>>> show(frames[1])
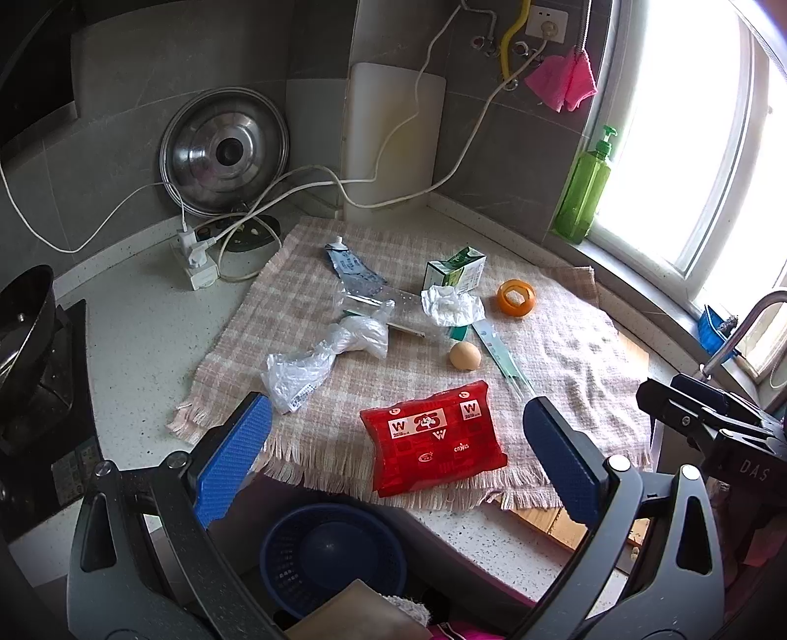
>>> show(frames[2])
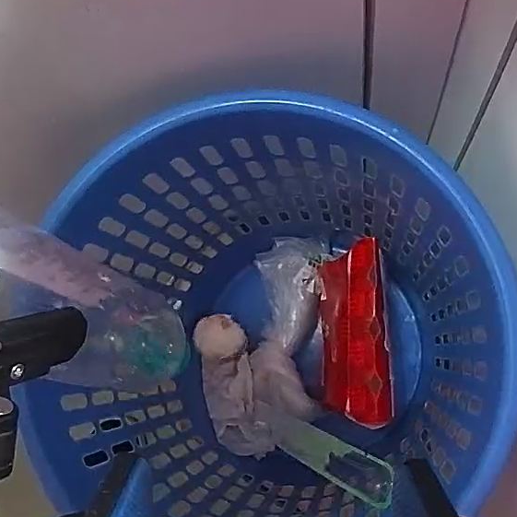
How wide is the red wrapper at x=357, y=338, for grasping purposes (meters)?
Roughly 0.051 meters.
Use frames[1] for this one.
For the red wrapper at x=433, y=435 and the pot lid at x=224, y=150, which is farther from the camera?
The pot lid.
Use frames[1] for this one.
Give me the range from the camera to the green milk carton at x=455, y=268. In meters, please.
Approximately 0.457 meters.
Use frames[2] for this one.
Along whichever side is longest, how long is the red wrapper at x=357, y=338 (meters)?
My estimate is 0.129 meters.
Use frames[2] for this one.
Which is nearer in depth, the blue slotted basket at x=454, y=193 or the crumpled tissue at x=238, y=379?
Closer: the blue slotted basket
